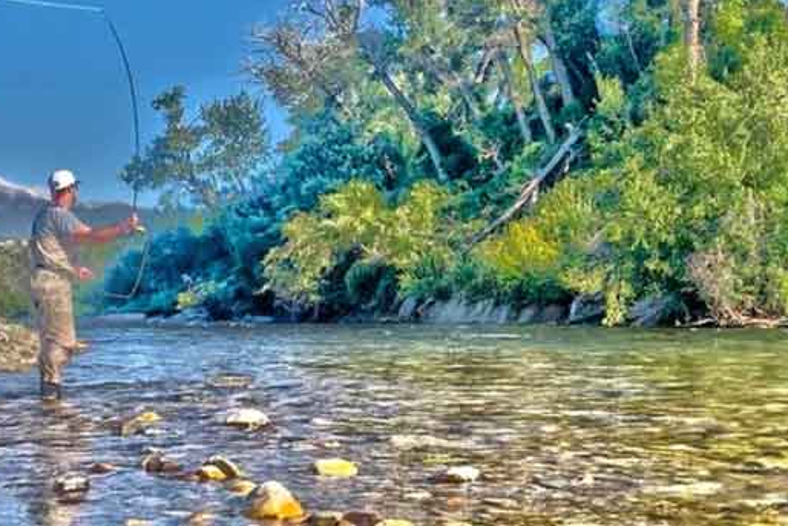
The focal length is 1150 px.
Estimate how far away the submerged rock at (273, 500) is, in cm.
480.1
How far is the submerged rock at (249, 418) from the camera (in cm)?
787.5
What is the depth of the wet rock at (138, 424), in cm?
783.0
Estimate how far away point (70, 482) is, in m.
5.44
